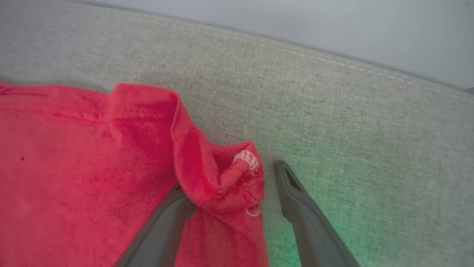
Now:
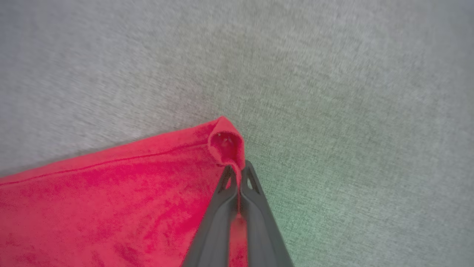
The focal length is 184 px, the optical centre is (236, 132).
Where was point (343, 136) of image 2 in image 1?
out of view
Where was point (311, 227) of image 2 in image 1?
out of view
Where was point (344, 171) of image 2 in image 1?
out of view
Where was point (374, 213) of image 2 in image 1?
out of view
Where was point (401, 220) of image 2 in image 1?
out of view
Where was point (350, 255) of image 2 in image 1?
out of view
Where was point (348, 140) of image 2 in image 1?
out of view
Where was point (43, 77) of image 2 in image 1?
out of view
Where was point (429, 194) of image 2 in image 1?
out of view
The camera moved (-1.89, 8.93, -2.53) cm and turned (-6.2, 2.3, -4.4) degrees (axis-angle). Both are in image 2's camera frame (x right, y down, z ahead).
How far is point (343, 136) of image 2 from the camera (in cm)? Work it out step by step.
Same point in image 1: out of view, so can't triangulate
Depth ≈ 12.3 cm
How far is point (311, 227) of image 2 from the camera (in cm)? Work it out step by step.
Same point in image 1: out of view, so can't triangulate
Depth ≈ 12.4 cm
